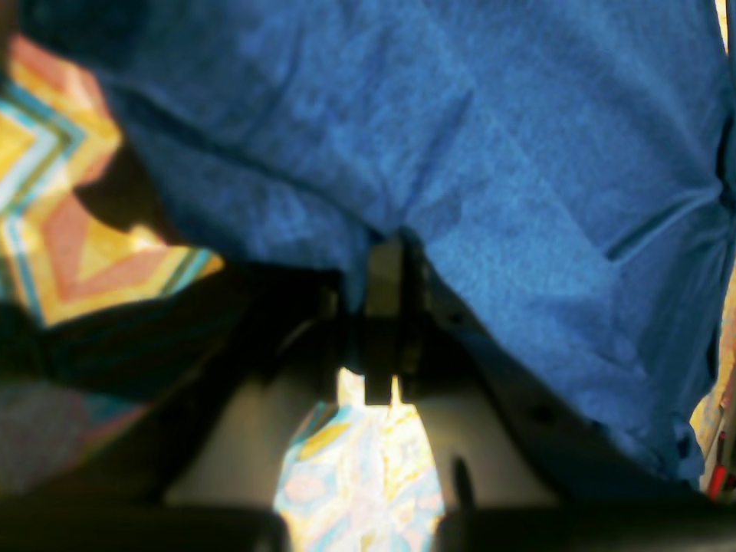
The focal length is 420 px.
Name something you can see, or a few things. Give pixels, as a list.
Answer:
- T-shirt (486,153)

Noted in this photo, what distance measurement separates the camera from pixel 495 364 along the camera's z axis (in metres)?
0.07

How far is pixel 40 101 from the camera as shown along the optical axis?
7.2 cm

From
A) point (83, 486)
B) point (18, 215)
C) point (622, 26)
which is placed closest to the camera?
point (83, 486)

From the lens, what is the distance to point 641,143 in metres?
0.25

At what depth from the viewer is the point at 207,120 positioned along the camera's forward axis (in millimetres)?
84

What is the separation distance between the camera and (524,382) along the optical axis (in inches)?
2.75

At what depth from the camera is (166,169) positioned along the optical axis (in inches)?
3.21

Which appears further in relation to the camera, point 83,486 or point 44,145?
point 44,145

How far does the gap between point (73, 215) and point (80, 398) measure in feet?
0.12

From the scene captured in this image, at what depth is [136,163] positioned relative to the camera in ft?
0.27

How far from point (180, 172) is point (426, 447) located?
13.3 centimetres

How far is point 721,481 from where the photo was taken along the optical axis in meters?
0.84

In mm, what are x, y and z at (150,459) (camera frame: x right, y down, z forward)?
(-29, 24, 54)

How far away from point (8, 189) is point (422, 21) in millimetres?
106

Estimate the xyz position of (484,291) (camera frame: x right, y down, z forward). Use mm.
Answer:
(44, 6, 158)

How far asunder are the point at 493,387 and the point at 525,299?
0.12m

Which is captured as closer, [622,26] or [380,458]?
[380,458]
